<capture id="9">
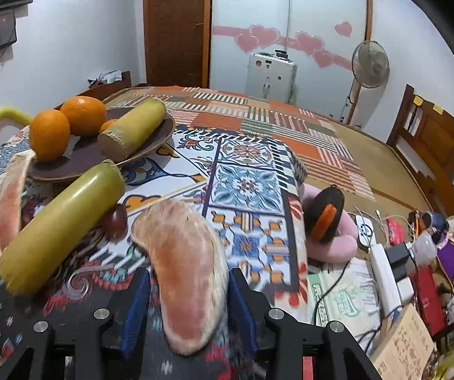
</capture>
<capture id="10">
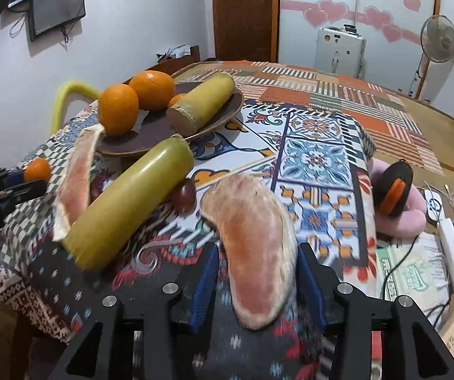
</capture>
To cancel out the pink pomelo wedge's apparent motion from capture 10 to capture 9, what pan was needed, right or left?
Left
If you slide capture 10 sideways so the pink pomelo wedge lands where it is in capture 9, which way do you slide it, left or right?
Left
